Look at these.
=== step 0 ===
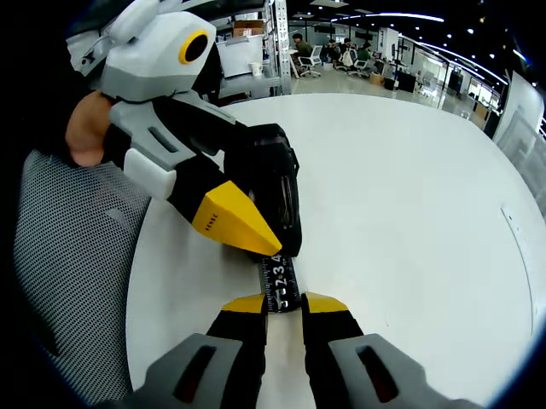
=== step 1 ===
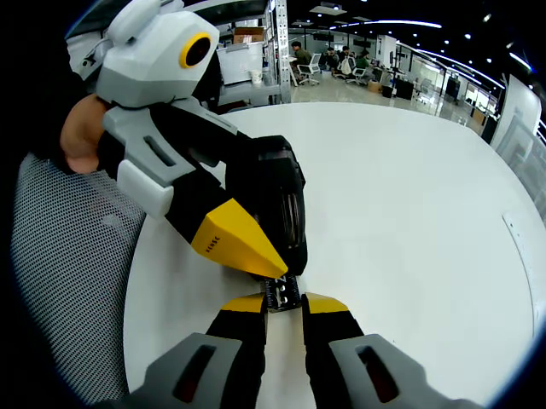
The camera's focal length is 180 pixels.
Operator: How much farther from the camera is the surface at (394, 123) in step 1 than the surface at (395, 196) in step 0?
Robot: 15.6 cm
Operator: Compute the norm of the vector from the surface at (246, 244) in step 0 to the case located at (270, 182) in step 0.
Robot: approx. 3.7 cm
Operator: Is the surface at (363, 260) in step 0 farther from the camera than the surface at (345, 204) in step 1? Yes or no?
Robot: no
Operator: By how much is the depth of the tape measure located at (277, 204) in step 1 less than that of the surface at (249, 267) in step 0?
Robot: 4.6 cm
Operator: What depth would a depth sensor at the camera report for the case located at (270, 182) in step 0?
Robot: approx. 10.3 cm
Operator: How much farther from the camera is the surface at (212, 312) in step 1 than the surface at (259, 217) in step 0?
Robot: 2.2 cm
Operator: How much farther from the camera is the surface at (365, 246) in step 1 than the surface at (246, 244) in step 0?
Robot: 5.4 cm
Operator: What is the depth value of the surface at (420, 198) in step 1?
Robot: approx. 17.8 cm
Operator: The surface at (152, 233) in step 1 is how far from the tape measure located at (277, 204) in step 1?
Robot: approx. 16.6 cm
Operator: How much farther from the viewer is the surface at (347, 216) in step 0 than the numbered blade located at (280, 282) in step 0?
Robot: approx. 5.1 cm
